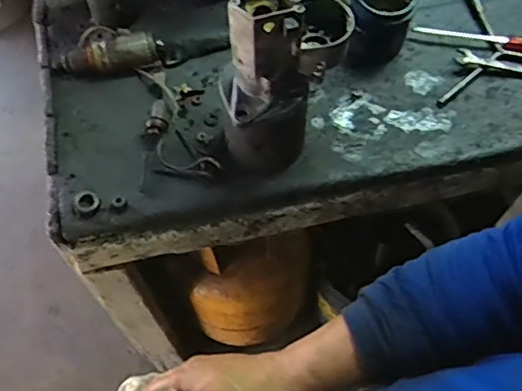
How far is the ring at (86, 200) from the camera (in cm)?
75.9
